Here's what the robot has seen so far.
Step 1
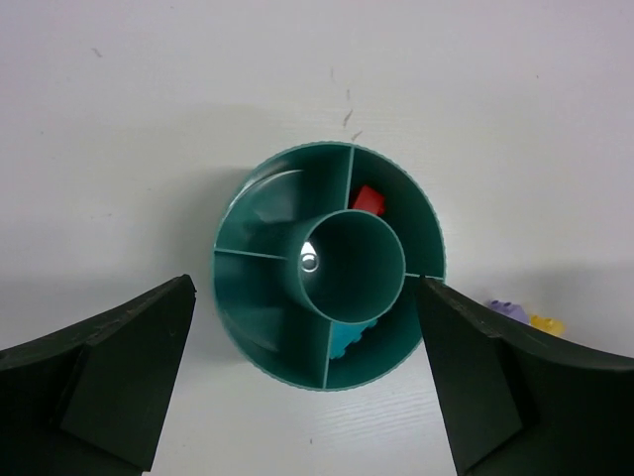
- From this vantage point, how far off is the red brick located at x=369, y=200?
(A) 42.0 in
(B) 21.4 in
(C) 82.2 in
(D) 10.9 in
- D
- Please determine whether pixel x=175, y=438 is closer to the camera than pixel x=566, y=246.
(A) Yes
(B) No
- A
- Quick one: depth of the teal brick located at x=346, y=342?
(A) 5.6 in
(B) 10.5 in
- B
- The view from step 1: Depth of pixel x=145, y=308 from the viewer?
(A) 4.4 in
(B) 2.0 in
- A
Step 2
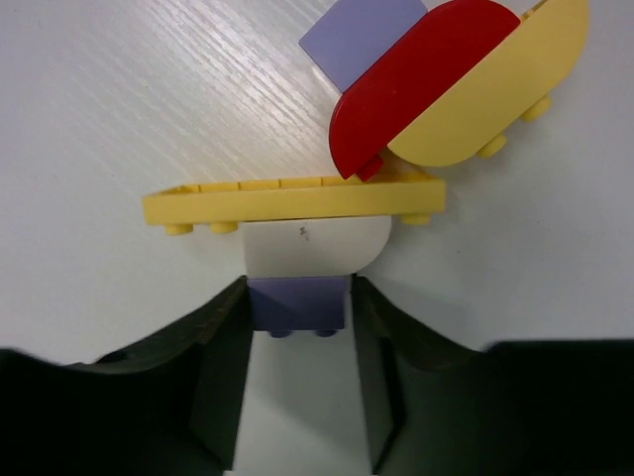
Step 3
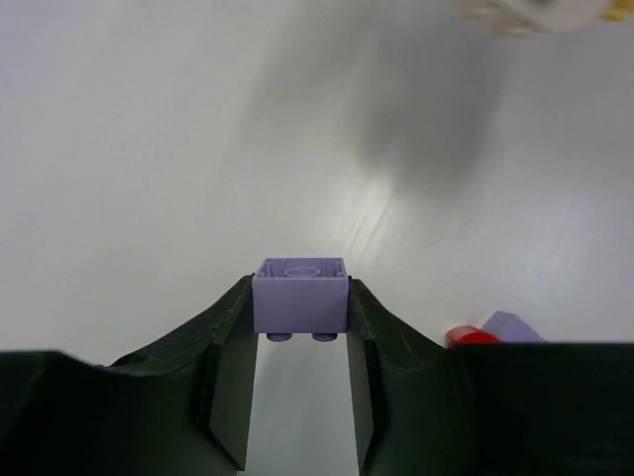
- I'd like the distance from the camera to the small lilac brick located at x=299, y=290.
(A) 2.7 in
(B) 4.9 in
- B
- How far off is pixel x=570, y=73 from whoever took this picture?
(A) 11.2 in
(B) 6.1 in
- A
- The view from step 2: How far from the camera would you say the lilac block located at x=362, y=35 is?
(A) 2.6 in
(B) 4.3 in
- B
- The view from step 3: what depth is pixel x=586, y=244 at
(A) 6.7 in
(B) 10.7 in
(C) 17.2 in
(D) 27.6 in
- B
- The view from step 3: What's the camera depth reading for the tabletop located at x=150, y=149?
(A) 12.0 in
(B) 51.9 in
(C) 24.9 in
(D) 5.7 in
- A
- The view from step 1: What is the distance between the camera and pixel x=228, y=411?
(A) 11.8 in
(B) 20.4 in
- A
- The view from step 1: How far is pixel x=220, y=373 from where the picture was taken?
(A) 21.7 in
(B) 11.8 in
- B
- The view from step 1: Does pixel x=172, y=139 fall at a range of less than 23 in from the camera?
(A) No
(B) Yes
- B
